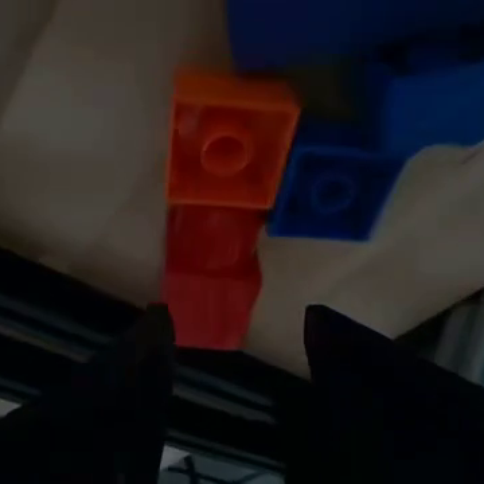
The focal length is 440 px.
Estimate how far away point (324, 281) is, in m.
0.19
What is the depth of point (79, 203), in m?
0.16
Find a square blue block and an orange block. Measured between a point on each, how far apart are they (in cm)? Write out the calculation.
Square blue block: at (444, 85), depth ≈ 9.7 cm
Orange block: at (234, 113), depth ≈ 11.0 cm
Offset across the image ≈ 4.6 cm
Depth offset = 11.0 - 9.7 = 1.3 cm
Straight-line distance = √(offset across the image² + depth offset²) = √(4.6² + 1.3²) = 4.8 cm
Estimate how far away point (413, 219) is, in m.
0.16
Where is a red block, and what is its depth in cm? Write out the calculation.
Location: (214, 281)
Edge pixels: (164, 274), (260, 281)
Size in the image = √((260 - 164)² + (281 - 274)²) = 96 px
True size ≈ 3.1 cm
Distance from the camera = focal length · true size / size in the image = 440 · 3.1 / 96 = 14.2 cm
